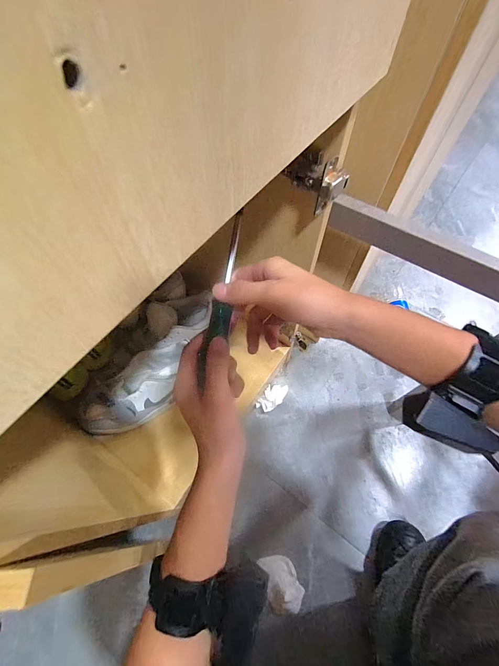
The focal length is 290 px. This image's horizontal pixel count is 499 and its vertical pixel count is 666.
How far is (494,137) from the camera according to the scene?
114.7cm

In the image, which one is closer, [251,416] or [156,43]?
[156,43]

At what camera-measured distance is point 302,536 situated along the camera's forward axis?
0.575 m

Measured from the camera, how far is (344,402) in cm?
69.8

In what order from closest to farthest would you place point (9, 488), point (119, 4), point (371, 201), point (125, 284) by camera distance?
point (119, 4) < point (125, 284) < point (9, 488) < point (371, 201)

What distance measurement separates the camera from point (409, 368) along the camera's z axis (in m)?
0.262

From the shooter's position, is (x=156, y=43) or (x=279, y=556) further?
(x=279, y=556)

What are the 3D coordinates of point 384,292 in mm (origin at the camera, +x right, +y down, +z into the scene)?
(379, -114, 824)

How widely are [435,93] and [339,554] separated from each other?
0.707 meters

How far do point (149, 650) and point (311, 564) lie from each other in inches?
16.15

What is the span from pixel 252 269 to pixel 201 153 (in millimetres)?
178

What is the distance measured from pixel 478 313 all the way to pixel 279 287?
29.81 inches

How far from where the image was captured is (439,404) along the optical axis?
0.244 m

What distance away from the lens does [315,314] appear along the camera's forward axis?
0.842 feet

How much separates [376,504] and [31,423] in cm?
66.2

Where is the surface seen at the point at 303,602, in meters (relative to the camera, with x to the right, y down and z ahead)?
(0.096, 0.475, 0.520)

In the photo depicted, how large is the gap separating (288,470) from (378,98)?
2.069 ft

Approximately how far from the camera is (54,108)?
0.224 feet

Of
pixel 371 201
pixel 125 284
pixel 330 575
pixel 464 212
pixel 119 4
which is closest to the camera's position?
pixel 119 4

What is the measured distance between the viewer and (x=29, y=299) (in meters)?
0.085

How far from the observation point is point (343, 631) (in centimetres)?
50.1

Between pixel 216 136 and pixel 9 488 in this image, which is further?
pixel 9 488

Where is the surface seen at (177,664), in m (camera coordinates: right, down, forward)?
(-0.058, 0.267, 0.237)
